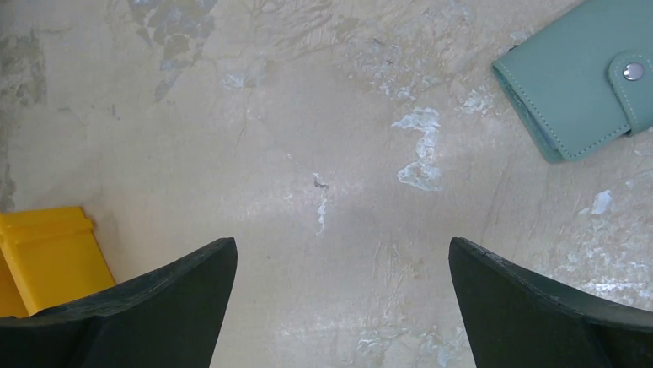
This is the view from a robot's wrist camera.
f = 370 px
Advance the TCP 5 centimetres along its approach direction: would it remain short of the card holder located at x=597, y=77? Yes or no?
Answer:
yes
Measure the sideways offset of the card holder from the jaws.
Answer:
14.5 centimetres right
